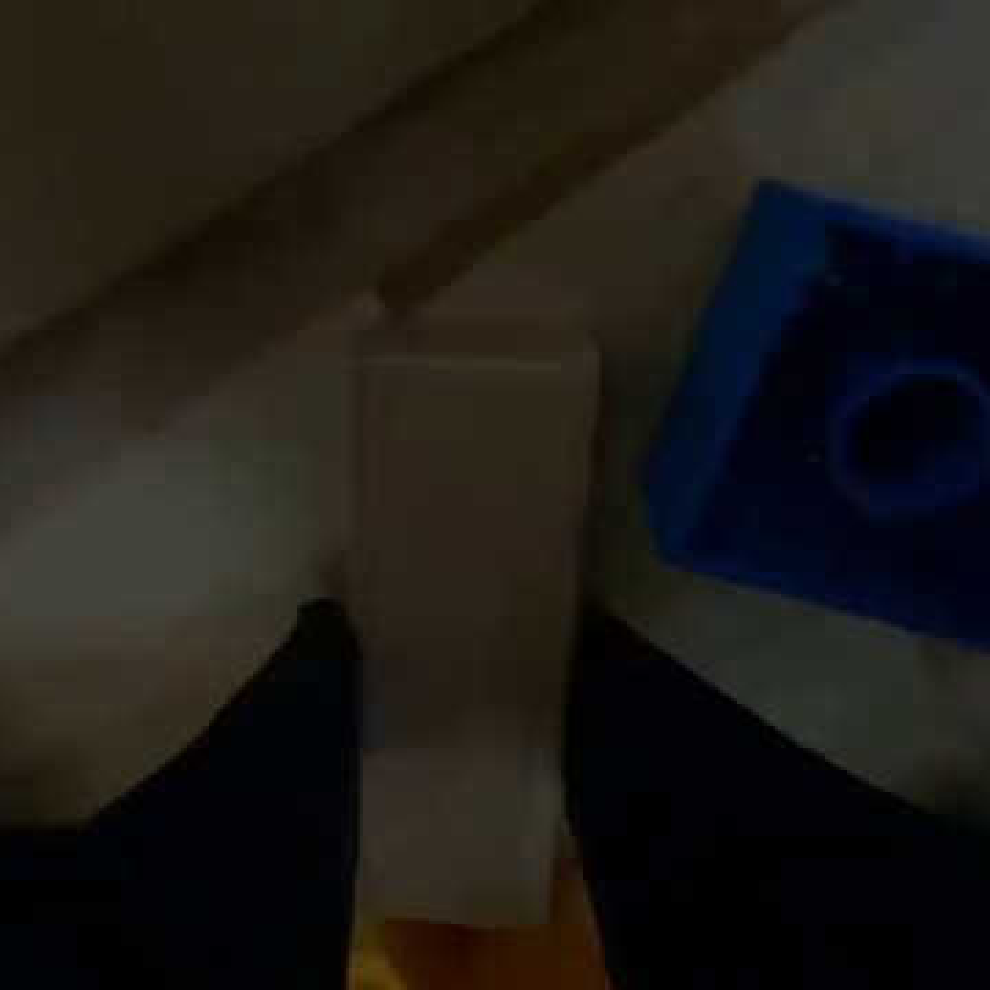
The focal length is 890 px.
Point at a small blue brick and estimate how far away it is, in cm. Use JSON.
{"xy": [939, 386], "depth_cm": 6.9}
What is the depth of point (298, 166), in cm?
9.2
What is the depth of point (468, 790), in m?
0.105
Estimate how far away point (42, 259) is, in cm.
10.0
